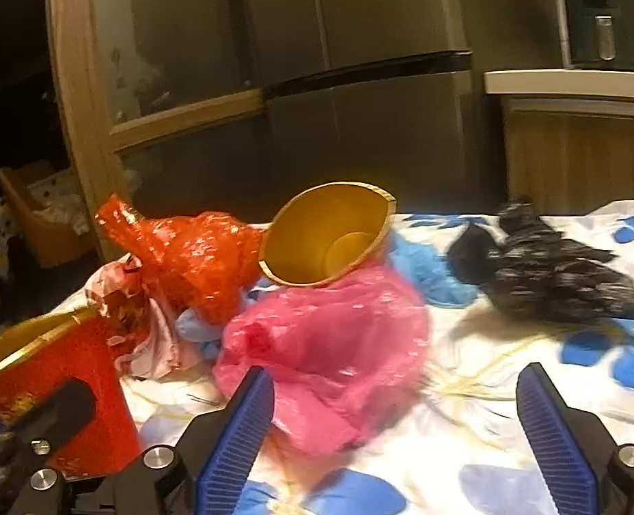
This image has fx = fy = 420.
- What depth would a depth sensor at the camera report for the surface at (487,334) in m?
= 0.242
- How far away from the viewer does the surface at (369,214) sit in m?
= 0.248
- In terms of distance to the camera, which is greater: the surface at (460,324) or the surface at (339,98)?
= surface at (339,98)
- Check whether the surface at (384,63) lies at a greater depth than the surface at (494,356).
= Yes
- 0.26 m — is the surface at (48,435) closer than that to the camera?
= Yes
